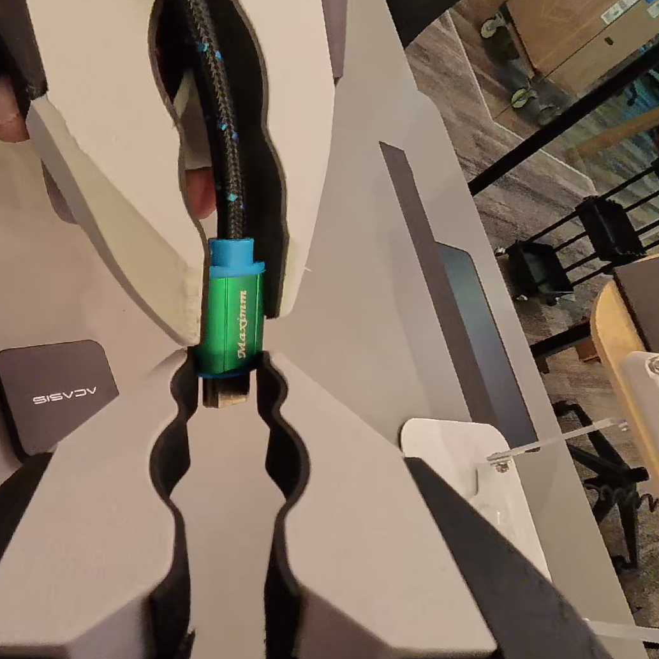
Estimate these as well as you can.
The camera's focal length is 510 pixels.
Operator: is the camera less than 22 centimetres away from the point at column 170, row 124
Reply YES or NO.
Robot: YES.
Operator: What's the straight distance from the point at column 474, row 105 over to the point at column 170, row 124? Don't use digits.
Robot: Three hundred fifty-two centimetres.
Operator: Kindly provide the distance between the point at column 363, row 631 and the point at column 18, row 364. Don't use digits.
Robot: Twenty-four centimetres.
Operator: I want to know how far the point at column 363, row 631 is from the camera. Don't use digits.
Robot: Six centimetres.
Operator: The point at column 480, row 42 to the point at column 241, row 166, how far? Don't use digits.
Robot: Four hundred thirty-three centimetres.
